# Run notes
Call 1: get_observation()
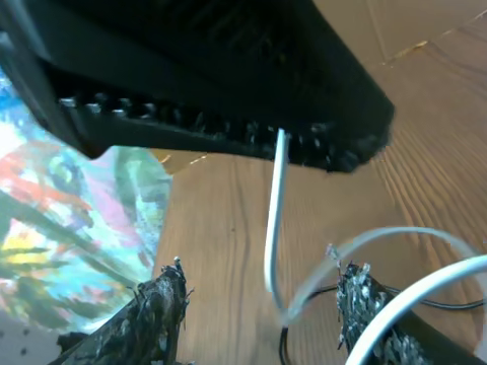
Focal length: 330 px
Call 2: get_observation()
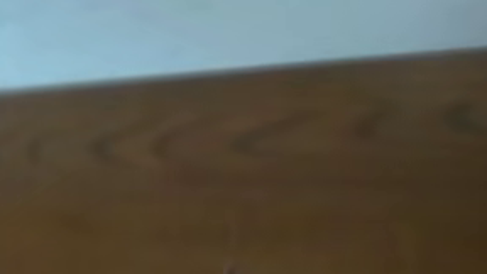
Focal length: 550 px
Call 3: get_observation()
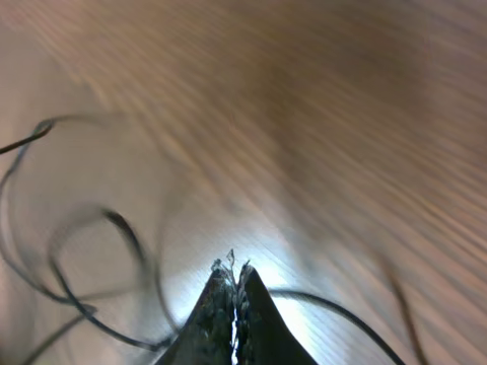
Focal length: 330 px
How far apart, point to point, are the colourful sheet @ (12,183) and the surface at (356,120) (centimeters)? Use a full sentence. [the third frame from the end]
The colourful sheet @ (12,183) and the surface at (356,120) sit about 107.5 centimeters from each other.

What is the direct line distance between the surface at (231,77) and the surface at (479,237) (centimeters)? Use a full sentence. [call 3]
The direct distance between the surface at (231,77) and the surface at (479,237) works out to 20.9 centimeters.

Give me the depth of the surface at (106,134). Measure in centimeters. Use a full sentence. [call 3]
Looking through the camera, the surface at (106,134) is about 33.9 centimeters away.

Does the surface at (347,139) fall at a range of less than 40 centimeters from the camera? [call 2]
no

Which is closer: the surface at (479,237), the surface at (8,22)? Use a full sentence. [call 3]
Comparing how far the surface at (479,237) and the surface at (8,22) are from the camera, the nearer is the surface at (479,237).

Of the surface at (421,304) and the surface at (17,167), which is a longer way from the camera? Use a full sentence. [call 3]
Comparing the surface at (421,304) with the surface at (17,167), the object at greater depth is the surface at (17,167).

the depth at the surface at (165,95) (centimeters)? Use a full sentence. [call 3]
Judging by eye, the surface at (165,95) is 30.8 centimeters from the camera.

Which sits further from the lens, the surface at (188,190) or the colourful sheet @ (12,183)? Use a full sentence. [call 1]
Between the colourful sheet @ (12,183) and the surface at (188,190), the more distant from the lens is the colourful sheet @ (12,183).

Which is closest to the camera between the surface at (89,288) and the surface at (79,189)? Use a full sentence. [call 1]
From the camera's viewpoint, the closer of the surface at (89,288) and the surface at (79,189) is the surface at (79,189).

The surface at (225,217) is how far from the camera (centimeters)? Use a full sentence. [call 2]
From where the picture was taken, the surface at (225,217) is about 58.5 centimeters away.

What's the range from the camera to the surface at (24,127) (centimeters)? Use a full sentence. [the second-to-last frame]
The surface at (24,127) has a depth from the camera of 76.9 centimeters.

